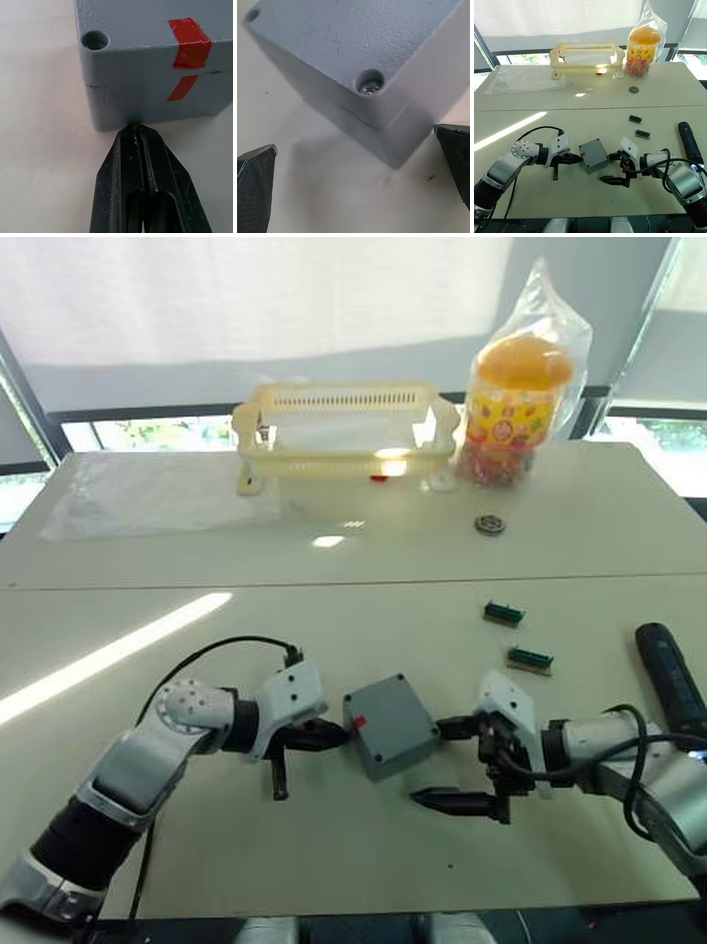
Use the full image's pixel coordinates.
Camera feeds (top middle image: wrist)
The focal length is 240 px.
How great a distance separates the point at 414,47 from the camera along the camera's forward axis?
2.46 inches

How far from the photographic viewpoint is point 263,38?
7.9 cm

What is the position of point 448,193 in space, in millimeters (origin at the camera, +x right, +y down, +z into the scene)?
(37, 30, 95)

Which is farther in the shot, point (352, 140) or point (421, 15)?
point (352, 140)

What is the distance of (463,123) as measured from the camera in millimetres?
110

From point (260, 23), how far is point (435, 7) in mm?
56

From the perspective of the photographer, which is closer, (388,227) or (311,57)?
(311,57)

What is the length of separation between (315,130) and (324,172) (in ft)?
0.077

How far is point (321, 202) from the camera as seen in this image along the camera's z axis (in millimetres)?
103

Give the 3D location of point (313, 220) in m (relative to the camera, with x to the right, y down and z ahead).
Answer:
(-0.017, 0.045, 0.100)

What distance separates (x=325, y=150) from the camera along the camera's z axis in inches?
4.58

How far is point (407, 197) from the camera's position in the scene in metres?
0.098

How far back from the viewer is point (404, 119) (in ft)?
0.250

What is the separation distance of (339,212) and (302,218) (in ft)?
0.055

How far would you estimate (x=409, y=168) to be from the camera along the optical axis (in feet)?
0.341

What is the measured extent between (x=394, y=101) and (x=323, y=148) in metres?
0.060

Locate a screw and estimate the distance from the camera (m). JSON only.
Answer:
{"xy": [369, 84], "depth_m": 0.062}
